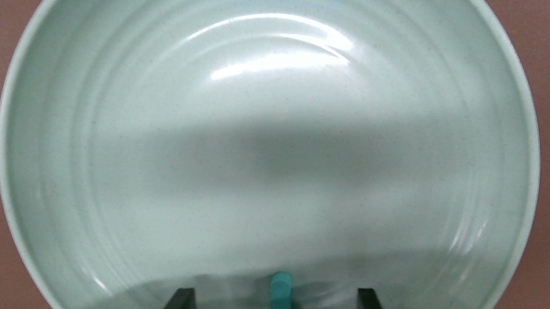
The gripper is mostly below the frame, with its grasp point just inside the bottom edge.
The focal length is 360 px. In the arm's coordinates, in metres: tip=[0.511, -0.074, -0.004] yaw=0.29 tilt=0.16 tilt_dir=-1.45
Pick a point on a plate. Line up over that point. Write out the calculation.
Plate: at (231, 114)
Where the gripper would land: (275, 302)
Offset right in the picture ≈ -0.016 m
Offset up in the picture ≈ 0.085 m
Picture right, in the arm's axes = (cos(yaw), sin(yaw)) = (cos(0.29), sin(0.29)) = (0.958, 0.286)
Picture up, in the arm's axes = (-sin(yaw), cos(yaw)) = (-0.286, 0.958)
Move = offset right × picture right + offset up × picture up = -0.016 × (0.958, 0.286) + 0.085 × (-0.286, 0.958) = (-0.040, 0.077) m
New position = tip + move = (0.511, -0.074) + (-0.040, 0.077) = (0.471, 0.003) m
Distance to move = √((-0.040)² + 0.077²) = 0.087 m
Already lined up (within 0.02 m)? 0.087 ≥ 0.02, so no
